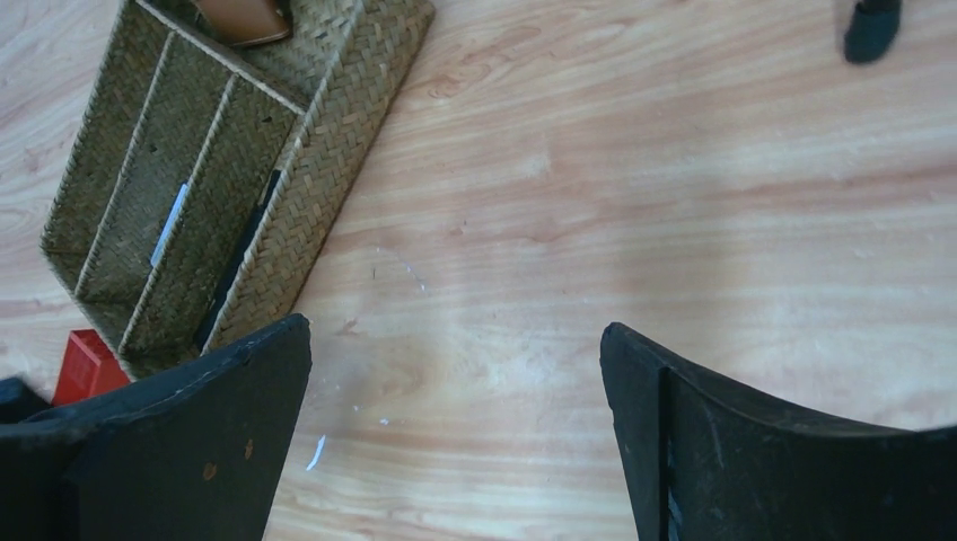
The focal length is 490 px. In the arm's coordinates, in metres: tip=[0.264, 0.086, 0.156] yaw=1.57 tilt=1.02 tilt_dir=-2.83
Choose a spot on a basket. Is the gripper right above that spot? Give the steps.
Basket: at (340, 135)
Going straight down, the gripper lands at: (577, 313)
Error right in the picture ≈ -0.144 m
Error up in the picture ≈ 0.115 m
Picture right, in the arm's axes = (cos(yaw), sin(yaw)) = (cos(1.57), sin(1.57)) = (0.001, 1.000)
Picture up, in the arm's axes = (-sin(yaw), cos(yaw)) = (-1.000, 0.001)
Move = error right × picture right + error up × picture up = -0.144 × (0.001, 1.000) + 0.115 × (-1.000, 0.001) = (-0.115, -0.144) m
Goal = tip + move = (0.264, 0.086) + (-0.115, -0.144) = (0.149, -0.058) m
Distance to move = √((-0.115)² + (-0.144)²) = 0.184 m
Lined up (within 0.02 m)? 0.184 ≥ 0.02, so no
